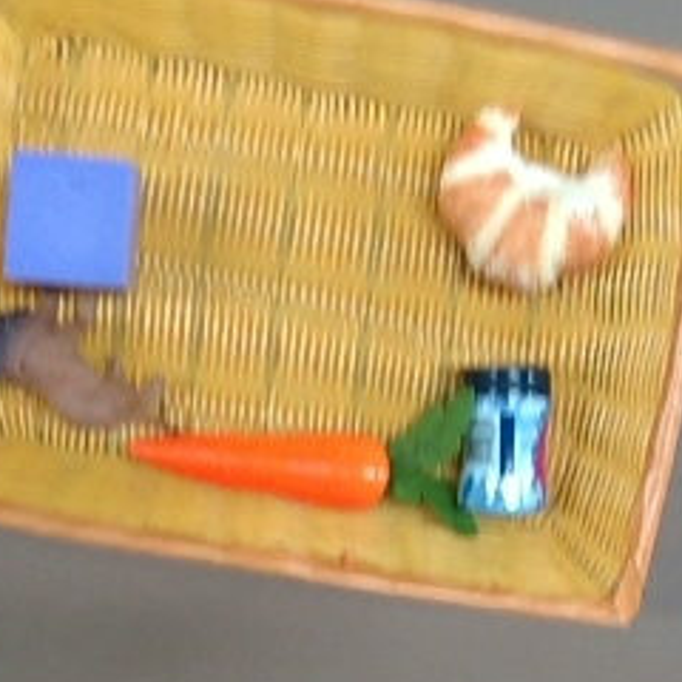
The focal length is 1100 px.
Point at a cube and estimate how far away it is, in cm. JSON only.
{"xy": [72, 206], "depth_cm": 53.8}
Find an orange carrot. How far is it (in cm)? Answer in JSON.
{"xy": [325, 470], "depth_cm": 58.9}
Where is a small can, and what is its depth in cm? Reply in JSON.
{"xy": [507, 441], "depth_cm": 57.5}
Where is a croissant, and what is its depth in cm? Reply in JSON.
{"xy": [532, 223], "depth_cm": 55.6}
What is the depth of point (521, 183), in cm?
56.1
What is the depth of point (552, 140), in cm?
59.1
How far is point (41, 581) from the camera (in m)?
0.631
